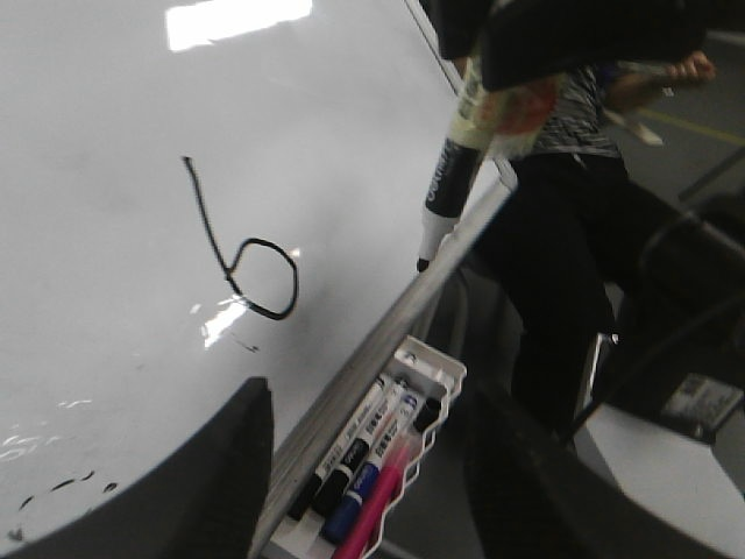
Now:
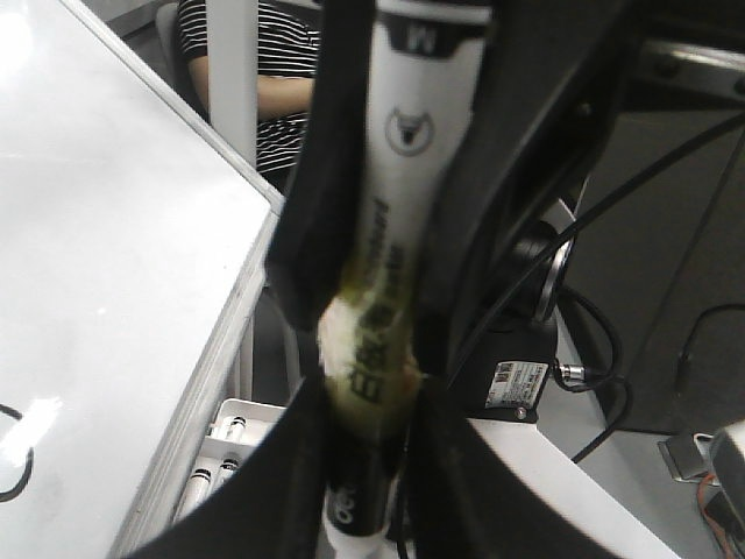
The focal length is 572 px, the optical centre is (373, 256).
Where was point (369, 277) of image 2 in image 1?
moved
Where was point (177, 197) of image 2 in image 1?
[429, 144]
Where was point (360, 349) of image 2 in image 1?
moved
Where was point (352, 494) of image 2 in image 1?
moved
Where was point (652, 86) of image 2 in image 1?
moved
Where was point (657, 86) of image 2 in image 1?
moved
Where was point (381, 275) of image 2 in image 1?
moved
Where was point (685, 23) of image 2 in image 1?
moved
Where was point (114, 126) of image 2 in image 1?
[397, 73]
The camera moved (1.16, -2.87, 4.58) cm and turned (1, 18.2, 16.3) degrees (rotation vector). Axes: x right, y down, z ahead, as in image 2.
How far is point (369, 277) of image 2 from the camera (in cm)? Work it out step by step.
In image 1: it moved, so can't triangulate
Depth by eye: about 8.7 cm
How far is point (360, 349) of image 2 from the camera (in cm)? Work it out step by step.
In image 1: it moved, so can't triangulate
Depth by eye: about 9.2 cm
